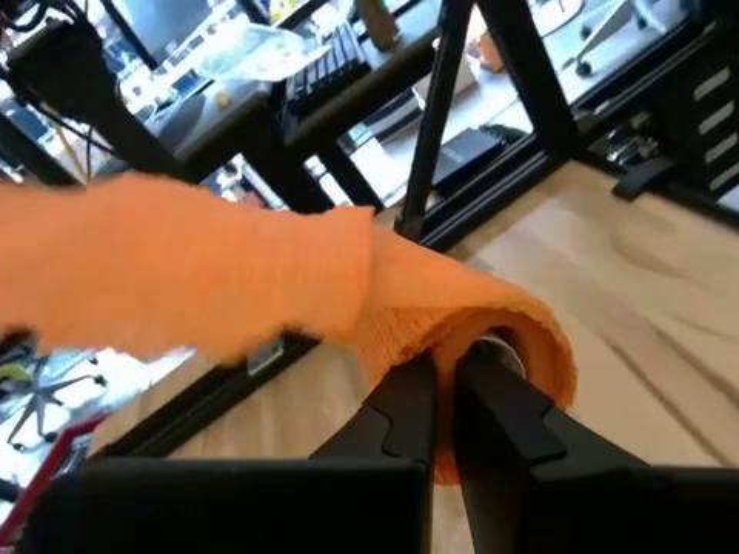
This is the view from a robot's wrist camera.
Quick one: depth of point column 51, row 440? Approximately 3.119 meters.
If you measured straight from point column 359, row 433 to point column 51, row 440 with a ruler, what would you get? They're about 3.767 meters apart.
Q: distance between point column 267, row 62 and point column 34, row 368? Best guess: 3.147 meters.
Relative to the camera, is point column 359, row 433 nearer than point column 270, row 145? Yep.
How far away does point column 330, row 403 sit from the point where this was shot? 0.512 meters.
